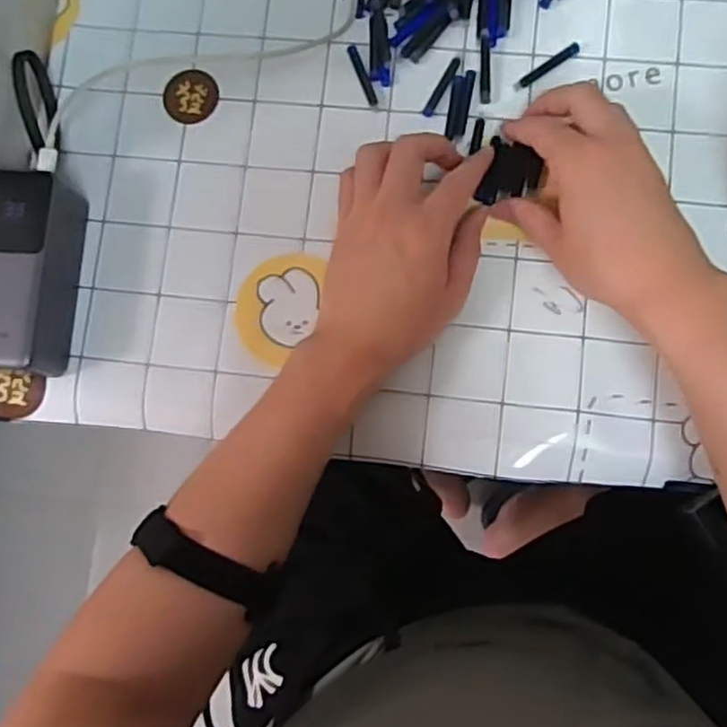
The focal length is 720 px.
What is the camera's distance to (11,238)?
0.46 m

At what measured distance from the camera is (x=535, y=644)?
0.48m

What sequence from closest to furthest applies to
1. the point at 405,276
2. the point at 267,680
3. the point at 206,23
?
the point at 405,276, the point at 206,23, the point at 267,680

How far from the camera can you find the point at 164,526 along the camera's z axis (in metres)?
0.39

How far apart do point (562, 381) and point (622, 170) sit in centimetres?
14.1

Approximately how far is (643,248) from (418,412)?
0.17 metres

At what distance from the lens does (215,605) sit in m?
0.39

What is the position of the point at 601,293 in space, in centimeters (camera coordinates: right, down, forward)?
(13.4, -3.9, 40.3)

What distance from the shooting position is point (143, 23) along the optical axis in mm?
533

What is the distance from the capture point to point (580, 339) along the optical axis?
1.552 feet

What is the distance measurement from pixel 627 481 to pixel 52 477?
119.3cm

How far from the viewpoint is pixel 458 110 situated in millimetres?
497

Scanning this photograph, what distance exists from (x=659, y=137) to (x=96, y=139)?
39.5 cm

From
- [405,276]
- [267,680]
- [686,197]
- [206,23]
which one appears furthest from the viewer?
[267,680]

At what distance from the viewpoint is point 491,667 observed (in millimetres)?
431

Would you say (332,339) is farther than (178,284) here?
No

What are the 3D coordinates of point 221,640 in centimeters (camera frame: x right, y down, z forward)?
(-7.8, 15.3, 39.5)

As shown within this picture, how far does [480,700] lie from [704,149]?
380 mm

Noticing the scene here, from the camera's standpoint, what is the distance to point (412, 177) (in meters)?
0.44

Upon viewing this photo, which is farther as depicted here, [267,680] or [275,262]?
[267,680]

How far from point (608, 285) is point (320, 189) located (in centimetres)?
21.0

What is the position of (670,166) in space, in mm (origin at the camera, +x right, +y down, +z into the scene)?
(209, -133, 486)
